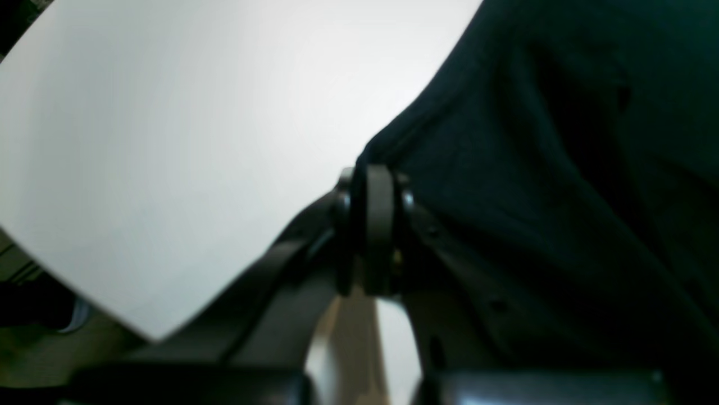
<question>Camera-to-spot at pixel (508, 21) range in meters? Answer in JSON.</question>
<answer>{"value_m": 0.156}</answer>
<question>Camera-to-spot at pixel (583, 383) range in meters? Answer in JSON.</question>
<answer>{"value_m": 0.040}</answer>
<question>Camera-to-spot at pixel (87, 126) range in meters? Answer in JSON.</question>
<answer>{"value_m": 0.146}</answer>
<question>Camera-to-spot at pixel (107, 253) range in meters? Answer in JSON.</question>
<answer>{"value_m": 0.127}</answer>
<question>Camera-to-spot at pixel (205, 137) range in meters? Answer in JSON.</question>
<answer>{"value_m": 0.145}</answer>
